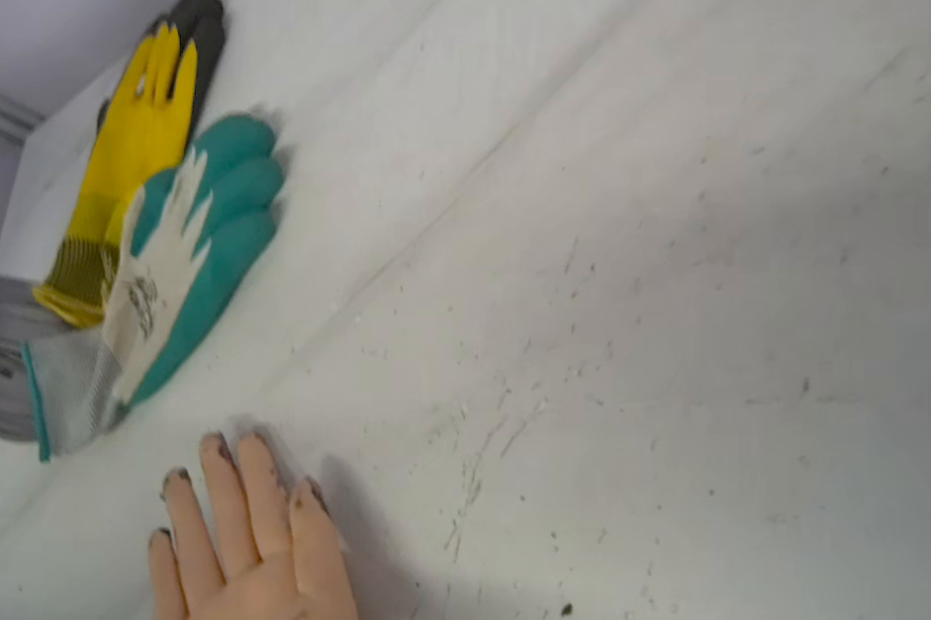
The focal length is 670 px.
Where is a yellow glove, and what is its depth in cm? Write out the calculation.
Location: (148, 112)
Opposite edges: (68, 322), (180, 42)
Size in pixels = sqrt((180 - 68)^2 + (322 - 42)^2) = 302 px
Physical size ≈ 18.8 cm
Distance from the camera = focal length * physical size / size in pixels = 670 * 18.8 / 302 = 41.7 cm
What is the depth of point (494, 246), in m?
0.24
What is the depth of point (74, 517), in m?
0.42
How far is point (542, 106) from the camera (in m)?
0.25
